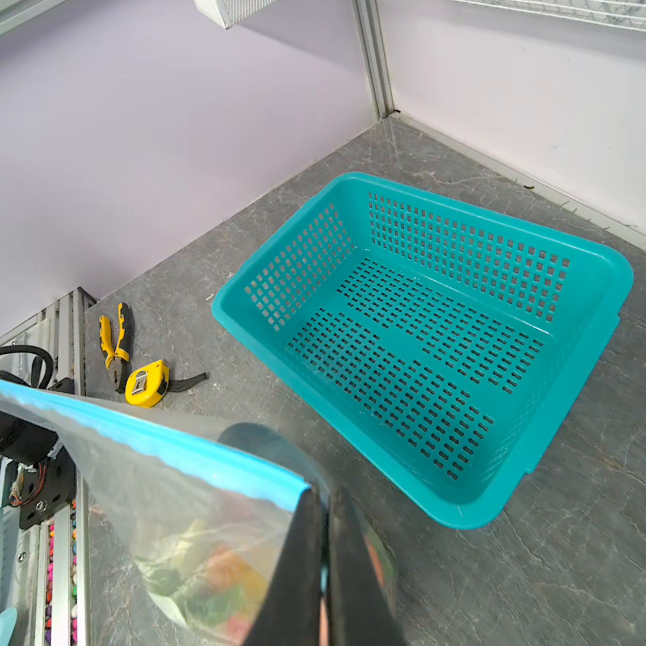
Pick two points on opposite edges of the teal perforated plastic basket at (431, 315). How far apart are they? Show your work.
Physical size: about 26.0 cm
Opposite edges: (335, 428), (524, 221)
Size in the image = sqrt((524 - 335)^2 + (428 - 221)^2) = 280 px
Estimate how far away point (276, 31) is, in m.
0.663
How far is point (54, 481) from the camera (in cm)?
49.0
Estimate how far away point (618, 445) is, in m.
0.335
